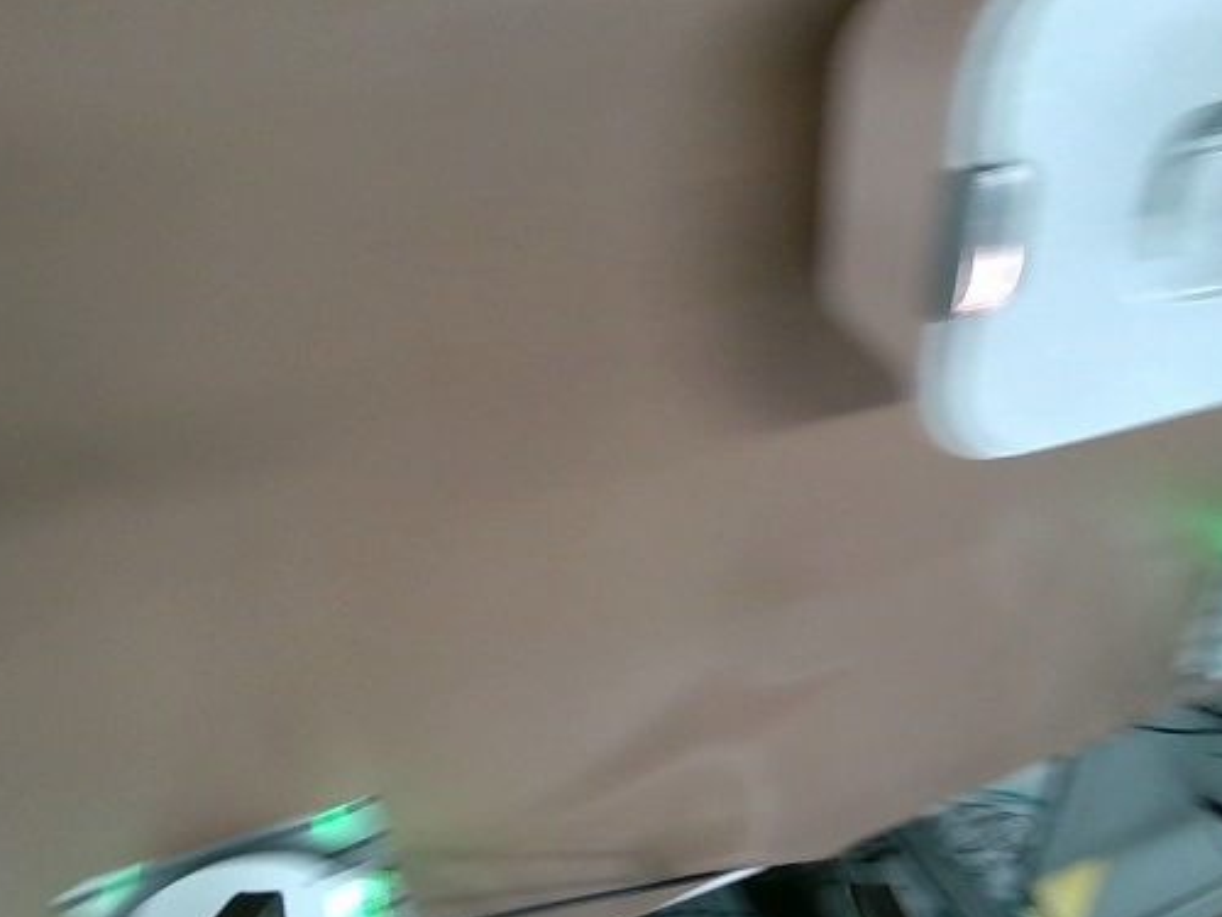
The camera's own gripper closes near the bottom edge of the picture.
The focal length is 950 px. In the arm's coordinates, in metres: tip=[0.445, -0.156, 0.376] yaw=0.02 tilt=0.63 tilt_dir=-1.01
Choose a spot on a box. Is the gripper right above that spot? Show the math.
Box: at (1174, 199)
Where the gripper would land: (329, 251)
Offset right in the image ≈ 0.370 m
Offset up in the image ≈ 0.021 m
Image right, in the arm's axes = (cos(yaw), sin(yaw)) = (cos(0.02), sin(0.02)) = (1.000, 0.020)
Image up, in the arm's axes = (-sin(yaw), cos(yaw)) = (-0.020, 1.000)
Move = offset right × image right + offset up × image up = 0.370 × (1.000, 0.020) + 0.021 × (-0.020, 1.000) = (0.370, 0.028) m
New position = tip + move = (0.445, -0.156) + (0.370, 0.028) = (0.815, -0.128) m
Length of the move = √(0.370² + 0.028²) = 0.371 m
Lined up (within 0.02 m)? 0.371 ≥ 0.02, so no
